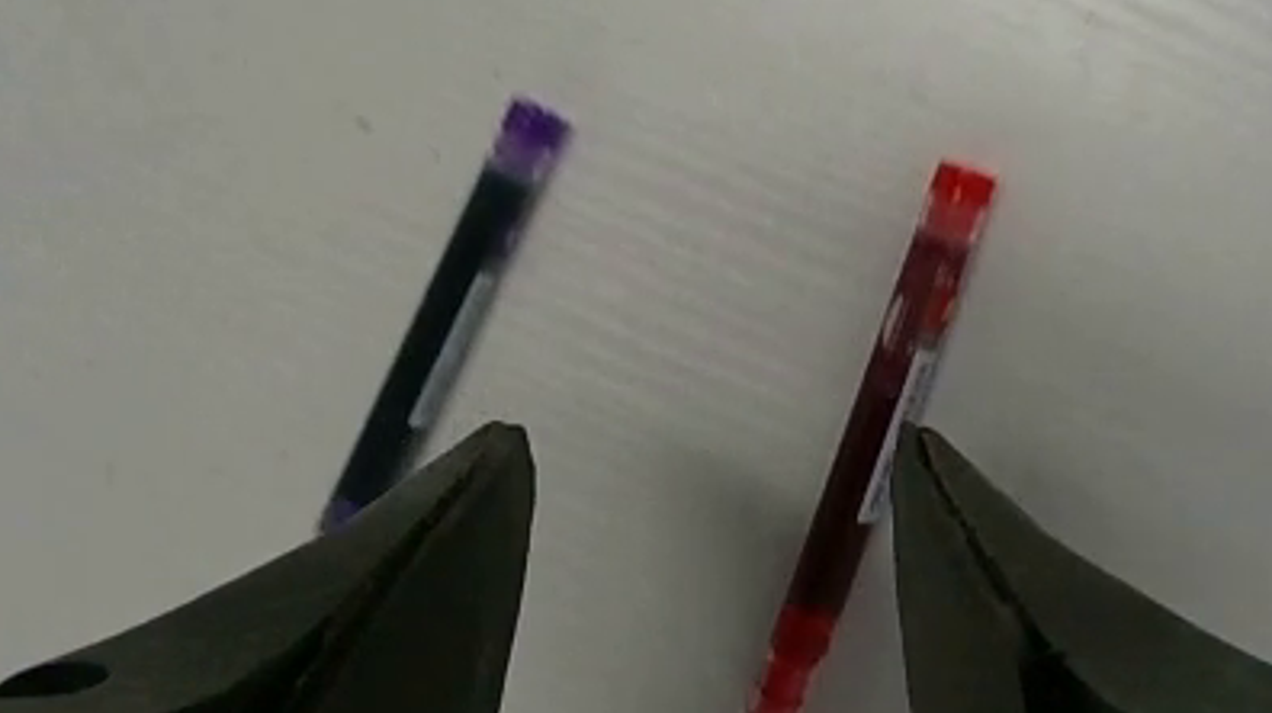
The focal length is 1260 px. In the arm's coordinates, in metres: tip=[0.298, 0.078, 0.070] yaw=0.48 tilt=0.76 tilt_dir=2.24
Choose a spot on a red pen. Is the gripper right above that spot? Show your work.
Red pen: at (859, 457)
Spot straight below the gripper: (787, 367)
Error right in the image ≈ 0.012 m
Error up in the image ≈ -0.013 m
Image right, in the arm's axes = (cos(yaw), sin(yaw)) = (cos(0.48), sin(0.48)) = (0.887, 0.462)
Image up, in the arm's axes = (-sin(yaw), cos(yaw)) = (-0.462, 0.887)
Move = error right * image right + error up * image up = 0.012 * (0.887, 0.462) + (-0.013) * (-0.462, 0.887) = (0.017, -0.006) m
Target = tip + move = (0.298, 0.078) + (0.017, -0.006) = (0.315, 0.072) m
Length of the move = sqrt(0.017^2 + (-0.006)^2) = 0.018 m
Lined up (within 0.02 m)? 0.018 < 0.02, so yes
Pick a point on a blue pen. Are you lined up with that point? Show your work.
Blue pen: at (438, 319)
Spot straight below the gripper: (787, 367)
Error right in the image ≈ -0.060 m
Error up in the image ≈ 0.006 m
Image right, in the arm's axes = (cos(yaw), sin(yaw)) = (cos(0.48), sin(0.48)) = (0.887, 0.462)
Image up, in the arm's axes = (-sin(yaw), cos(yaw)) = (-0.462, 0.887)
Move = error right * image right + error up * image up = -0.060 * (0.887, 0.462) + 0.006 * (-0.462, 0.887) = (-0.056, -0.022) m
Target = tip + move = (0.298, 0.078) + (-0.056, -0.022) = (0.242, 0.056) m
Length of the move = sqrt((-0.056)^2 + (-0.022)^2) = 0.060 m
Lined up (within 0.02 m)? 0.060 >= 0.02, so no
